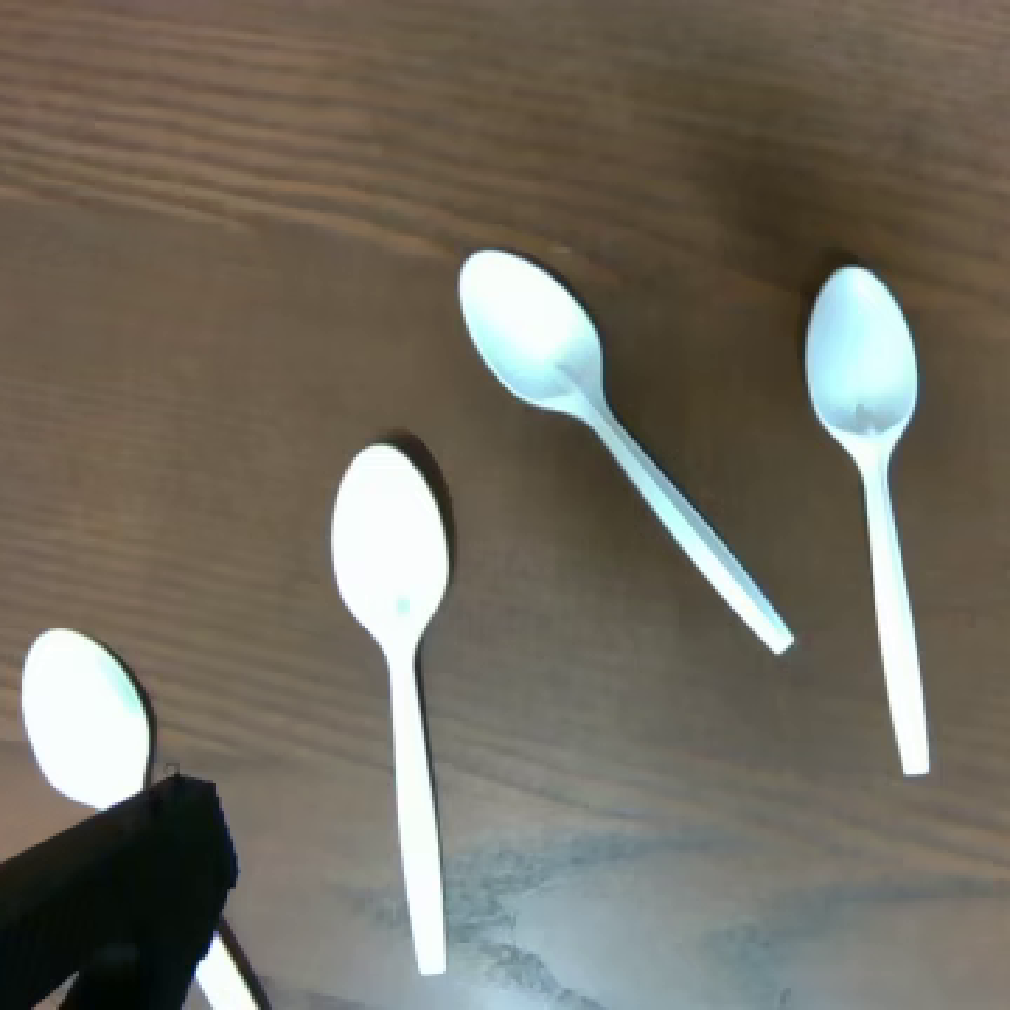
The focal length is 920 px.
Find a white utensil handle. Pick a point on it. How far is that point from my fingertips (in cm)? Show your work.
Where the fingertips would meet: pixel (632, 829), depth ≈ 9.5 cm
White utensil handle: pixel (694, 534), depth ≈ 30.7 cm
Forward = object depth - fingertip depth = 30.7 - 9.5 = 21.2 cm
Right of the fingertips ≈ 1.9 cm
Down from the fingertips ≈ -2.4 cm
Straight-line distance = √(forward² + right² + down²) = √(21.2² + 1.9² + (-2.4)²) = 21.4 cm
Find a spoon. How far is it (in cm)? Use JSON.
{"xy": [531, 326], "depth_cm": 31.3}
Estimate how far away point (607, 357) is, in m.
0.322
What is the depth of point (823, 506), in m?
0.312
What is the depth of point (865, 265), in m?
0.327
